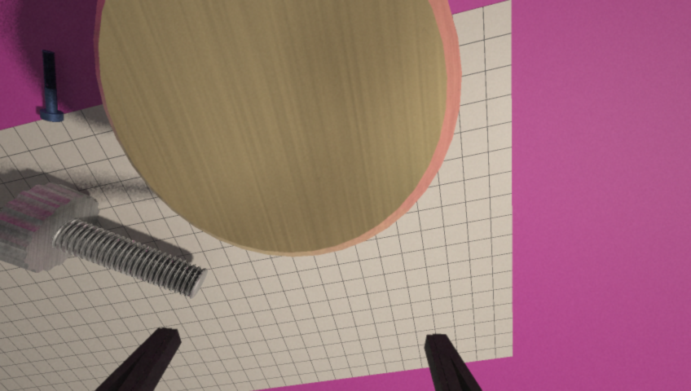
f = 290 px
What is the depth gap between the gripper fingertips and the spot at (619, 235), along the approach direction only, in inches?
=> Counting only the direction the gripper points, the spot at (619, 235) is ahead of the jaw tips by 3.9 in.
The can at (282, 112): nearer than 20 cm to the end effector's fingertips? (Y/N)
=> Y.
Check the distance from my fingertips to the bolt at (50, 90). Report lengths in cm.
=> The gap between the jaw tips and the bolt at (50, 90) is about 18.7 cm.
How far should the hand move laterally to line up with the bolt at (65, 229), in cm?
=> Lining my fingers up with the bolt at (65, 229) takes a sideways move of 14.4 cm to the left.
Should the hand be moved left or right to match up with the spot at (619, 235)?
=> The side of the gripper that the spot at (619, 235) is on is the right.
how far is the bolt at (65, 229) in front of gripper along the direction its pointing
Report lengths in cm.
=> Along the gripper's pointing direction, the bolt at (65, 229) lies ahead of the fingertips by 7.5 cm.
